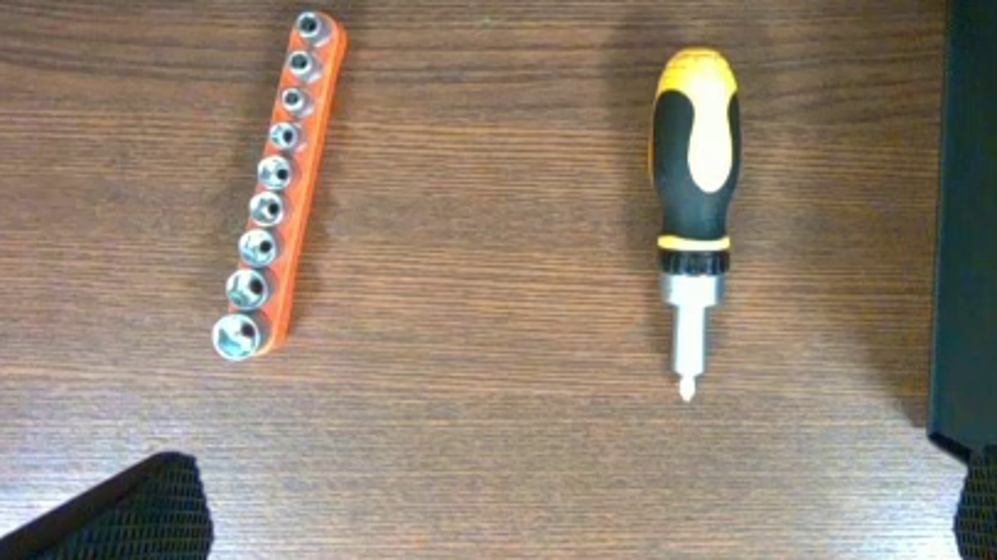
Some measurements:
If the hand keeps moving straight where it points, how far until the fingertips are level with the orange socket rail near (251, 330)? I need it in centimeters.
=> 15.1 cm
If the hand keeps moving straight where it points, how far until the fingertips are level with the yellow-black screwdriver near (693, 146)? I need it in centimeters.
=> 17.0 cm
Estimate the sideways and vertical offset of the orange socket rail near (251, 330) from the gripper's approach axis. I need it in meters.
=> 0.113 m to the left, 0.081 m down
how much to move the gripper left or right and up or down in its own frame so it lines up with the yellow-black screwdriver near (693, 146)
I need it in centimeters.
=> 3.4 cm to the right, 2.3 cm down
